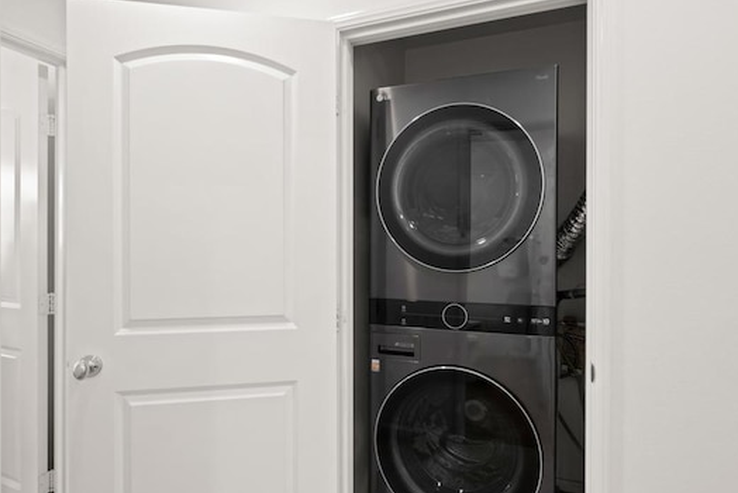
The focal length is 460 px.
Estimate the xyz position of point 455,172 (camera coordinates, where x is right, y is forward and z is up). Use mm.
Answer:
(323, 1674, 274)

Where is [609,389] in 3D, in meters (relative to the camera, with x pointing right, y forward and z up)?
(0.68, 1.25, -0.41)

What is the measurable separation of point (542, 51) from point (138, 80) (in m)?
2.09

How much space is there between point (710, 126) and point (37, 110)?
2533 millimetres

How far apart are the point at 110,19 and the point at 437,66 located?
1800mm

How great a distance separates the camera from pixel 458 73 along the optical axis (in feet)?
8.90

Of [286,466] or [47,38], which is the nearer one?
[286,466]

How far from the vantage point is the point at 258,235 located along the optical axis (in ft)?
5.09

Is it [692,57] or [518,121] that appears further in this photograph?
[518,121]

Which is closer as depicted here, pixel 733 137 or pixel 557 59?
pixel 733 137

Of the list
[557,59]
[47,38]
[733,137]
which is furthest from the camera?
[557,59]

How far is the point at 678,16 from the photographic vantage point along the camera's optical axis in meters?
1.19

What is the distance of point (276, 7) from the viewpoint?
170 centimetres

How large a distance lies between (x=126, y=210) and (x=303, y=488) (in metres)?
1.09

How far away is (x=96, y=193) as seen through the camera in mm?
1492

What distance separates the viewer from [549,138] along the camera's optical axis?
5.00ft

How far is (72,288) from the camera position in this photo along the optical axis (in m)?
1.48

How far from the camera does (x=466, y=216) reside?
5.42ft

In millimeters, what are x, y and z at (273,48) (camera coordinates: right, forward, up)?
(-316, 1559, 665)

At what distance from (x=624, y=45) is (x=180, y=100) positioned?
53.5 inches

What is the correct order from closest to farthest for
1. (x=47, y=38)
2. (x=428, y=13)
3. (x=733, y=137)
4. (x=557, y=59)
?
(x=733, y=137) → (x=428, y=13) → (x=47, y=38) → (x=557, y=59)

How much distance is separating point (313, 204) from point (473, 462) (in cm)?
112

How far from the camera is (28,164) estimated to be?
2.13 meters
